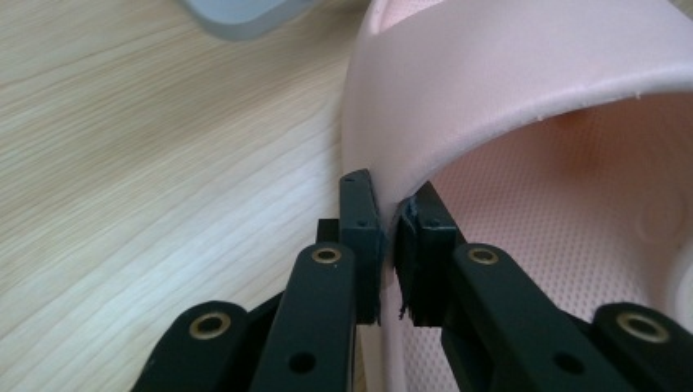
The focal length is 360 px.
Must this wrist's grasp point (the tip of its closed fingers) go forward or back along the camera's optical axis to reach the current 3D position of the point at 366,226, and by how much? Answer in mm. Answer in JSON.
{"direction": "back", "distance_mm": 34}

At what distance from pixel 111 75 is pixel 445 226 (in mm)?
178

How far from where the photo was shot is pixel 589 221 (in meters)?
0.162

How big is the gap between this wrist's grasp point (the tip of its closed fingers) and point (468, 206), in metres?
0.071

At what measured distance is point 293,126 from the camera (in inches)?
6.98

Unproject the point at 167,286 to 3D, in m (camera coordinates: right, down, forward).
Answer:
(-0.075, 0.038, 0.147)

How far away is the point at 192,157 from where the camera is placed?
0.165 metres

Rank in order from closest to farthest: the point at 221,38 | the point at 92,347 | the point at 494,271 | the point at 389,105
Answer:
the point at 494,271, the point at 389,105, the point at 92,347, the point at 221,38

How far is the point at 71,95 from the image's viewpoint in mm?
166

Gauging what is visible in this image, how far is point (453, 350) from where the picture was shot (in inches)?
2.85

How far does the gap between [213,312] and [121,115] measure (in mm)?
146

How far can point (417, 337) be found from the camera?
0.127 meters

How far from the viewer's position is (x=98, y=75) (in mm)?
171

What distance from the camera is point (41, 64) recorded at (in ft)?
0.552

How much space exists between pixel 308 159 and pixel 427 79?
9.3 cm

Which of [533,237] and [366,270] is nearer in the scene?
[366,270]

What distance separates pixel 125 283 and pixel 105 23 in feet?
0.437

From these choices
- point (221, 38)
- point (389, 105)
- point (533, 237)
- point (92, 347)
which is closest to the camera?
point (389, 105)

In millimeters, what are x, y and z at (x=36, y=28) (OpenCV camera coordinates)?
(-152, -83, 174)

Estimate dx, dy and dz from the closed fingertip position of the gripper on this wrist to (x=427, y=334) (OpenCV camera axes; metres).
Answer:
(0.019, 0.042, 0.014)

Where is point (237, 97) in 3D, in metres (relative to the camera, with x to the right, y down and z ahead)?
(-0.055, -0.050, 0.178)

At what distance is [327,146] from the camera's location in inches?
6.95

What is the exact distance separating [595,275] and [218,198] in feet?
0.550

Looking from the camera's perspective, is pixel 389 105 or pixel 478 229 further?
pixel 478 229

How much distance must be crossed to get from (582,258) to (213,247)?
0.161m

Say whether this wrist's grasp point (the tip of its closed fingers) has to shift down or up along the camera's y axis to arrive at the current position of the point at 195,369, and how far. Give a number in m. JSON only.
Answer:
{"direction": "down", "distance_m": 0.018}

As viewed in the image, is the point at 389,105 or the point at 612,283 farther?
the point at 612,283
